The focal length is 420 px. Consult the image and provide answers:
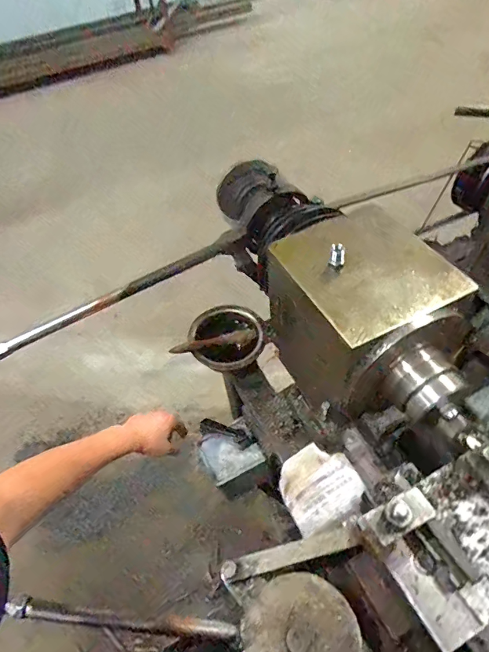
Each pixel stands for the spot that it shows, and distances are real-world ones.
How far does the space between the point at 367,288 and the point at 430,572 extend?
0.996 feet

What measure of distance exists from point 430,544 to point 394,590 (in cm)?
6.4

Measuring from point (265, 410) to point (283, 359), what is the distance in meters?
0.094

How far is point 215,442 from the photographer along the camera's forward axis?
708mm

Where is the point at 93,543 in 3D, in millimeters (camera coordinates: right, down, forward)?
(-224, 322, 621)

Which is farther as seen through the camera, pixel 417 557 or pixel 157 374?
pixel 157 374

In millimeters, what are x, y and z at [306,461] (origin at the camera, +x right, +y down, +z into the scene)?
(92, 200, 616)

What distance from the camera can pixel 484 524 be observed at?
1.241 ft

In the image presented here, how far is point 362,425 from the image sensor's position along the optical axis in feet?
1.749

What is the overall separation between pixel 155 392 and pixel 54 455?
3.348 ft

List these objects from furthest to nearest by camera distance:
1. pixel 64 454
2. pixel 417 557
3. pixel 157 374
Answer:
pixel 157 374 → pixel 64 454 → pixel 417 557

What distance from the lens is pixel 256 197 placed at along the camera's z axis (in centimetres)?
61.1

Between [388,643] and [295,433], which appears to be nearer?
[388,643]

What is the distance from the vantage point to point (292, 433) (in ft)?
2.222

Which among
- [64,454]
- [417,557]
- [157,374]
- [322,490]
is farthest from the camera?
[157,374]

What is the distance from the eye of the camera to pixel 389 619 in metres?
0.375

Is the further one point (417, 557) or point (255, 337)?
point (255, 337)

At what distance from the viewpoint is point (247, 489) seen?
2.274 ft

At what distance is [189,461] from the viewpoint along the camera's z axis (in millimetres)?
692

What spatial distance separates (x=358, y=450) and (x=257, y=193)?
377 mm

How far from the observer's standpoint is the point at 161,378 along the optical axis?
4.867 ft

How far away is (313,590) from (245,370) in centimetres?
39.0

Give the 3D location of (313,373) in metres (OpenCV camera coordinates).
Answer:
(0.110, 0.076, 0.671)
